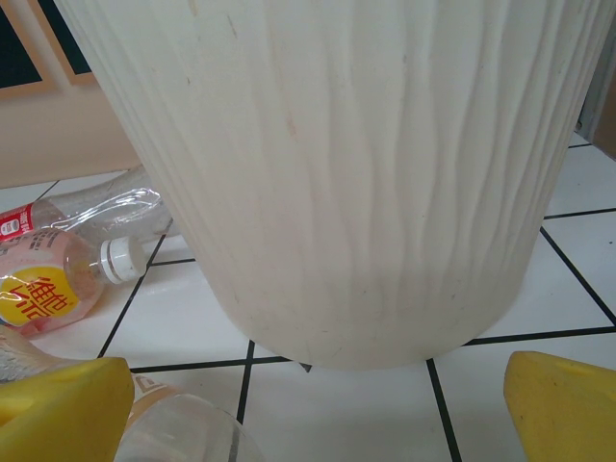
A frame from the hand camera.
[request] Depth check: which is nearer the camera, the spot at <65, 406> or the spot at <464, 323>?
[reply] the spot at <65, 406>
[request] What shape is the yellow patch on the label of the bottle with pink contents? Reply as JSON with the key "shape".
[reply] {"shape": "oval"}
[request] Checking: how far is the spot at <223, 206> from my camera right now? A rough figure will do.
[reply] about 15 centimeters
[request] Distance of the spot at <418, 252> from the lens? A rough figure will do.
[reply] about 15 centimeters
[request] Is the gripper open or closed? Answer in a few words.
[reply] It is open.
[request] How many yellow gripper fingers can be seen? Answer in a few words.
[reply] Two fingers.
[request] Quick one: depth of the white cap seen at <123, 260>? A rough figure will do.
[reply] about 25 centimeters
